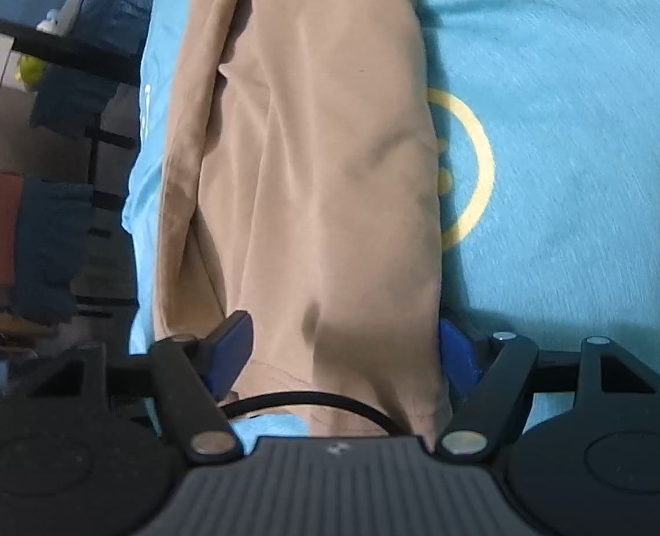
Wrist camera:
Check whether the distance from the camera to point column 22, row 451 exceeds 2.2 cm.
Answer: Yes
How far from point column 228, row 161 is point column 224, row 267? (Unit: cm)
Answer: 7.2 cm
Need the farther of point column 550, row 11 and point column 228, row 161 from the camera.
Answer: Point column 228, row 161
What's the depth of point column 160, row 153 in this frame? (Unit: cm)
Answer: 35.2 cm
